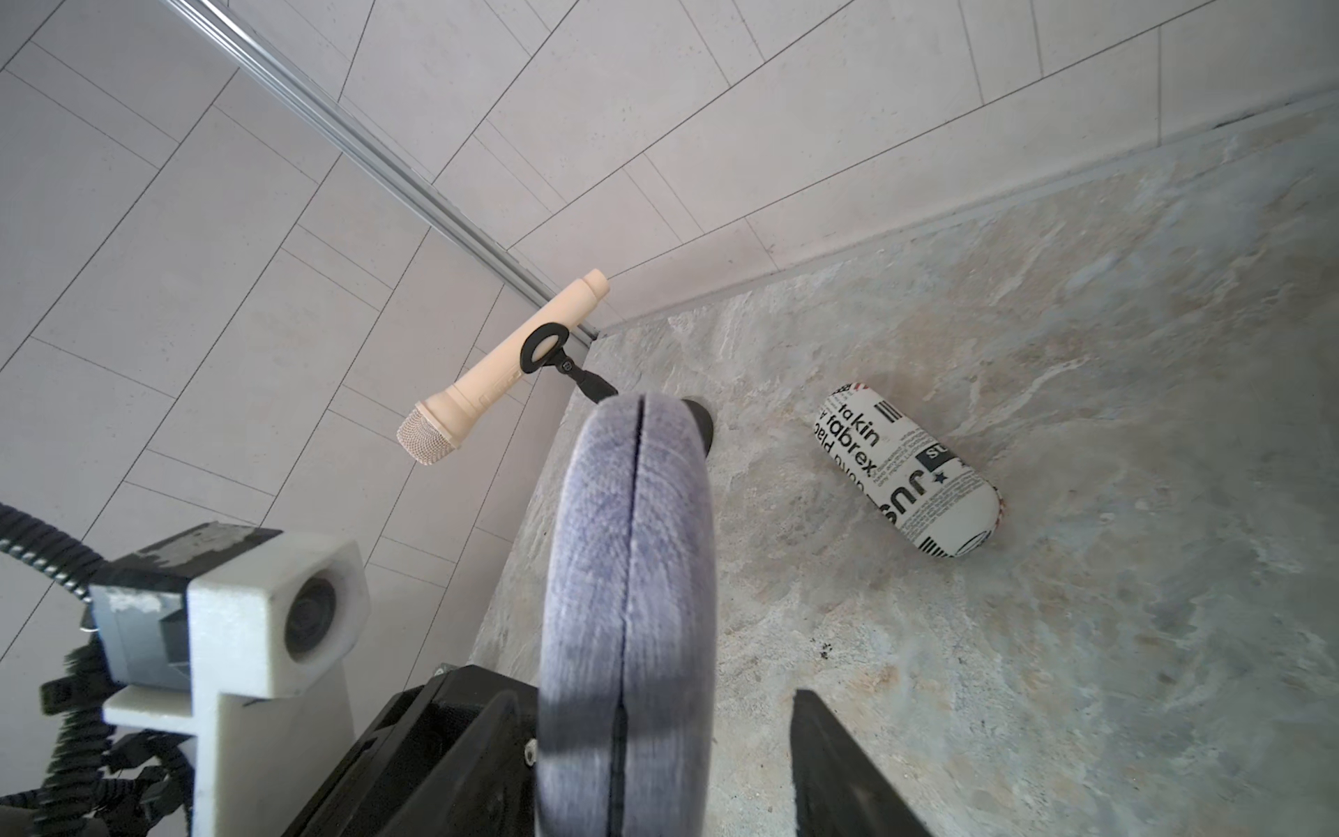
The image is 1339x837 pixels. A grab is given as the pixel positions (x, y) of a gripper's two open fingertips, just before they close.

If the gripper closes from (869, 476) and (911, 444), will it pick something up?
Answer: No

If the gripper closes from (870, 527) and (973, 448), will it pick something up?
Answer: Yes

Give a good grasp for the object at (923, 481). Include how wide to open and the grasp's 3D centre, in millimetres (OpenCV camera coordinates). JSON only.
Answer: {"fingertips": [[849, 495], [932, 422]], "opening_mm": 82, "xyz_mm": [197, 12, 382]}

